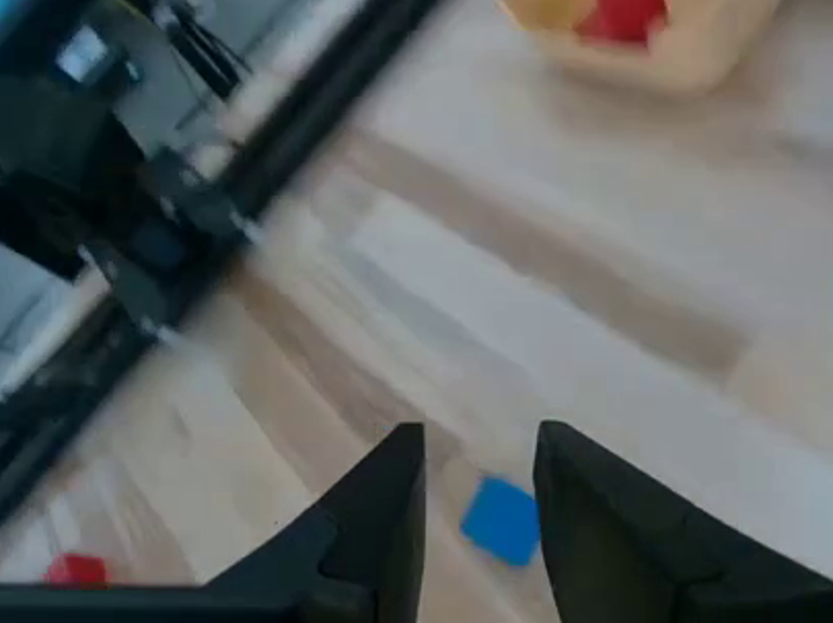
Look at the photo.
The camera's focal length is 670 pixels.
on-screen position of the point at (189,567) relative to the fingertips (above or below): Below
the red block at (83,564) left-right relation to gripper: Left
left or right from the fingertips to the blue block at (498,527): Right
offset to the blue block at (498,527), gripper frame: 26mm right, 135mm down and 165mm forward
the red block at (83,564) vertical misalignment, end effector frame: 243mm down
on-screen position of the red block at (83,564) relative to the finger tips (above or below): Below
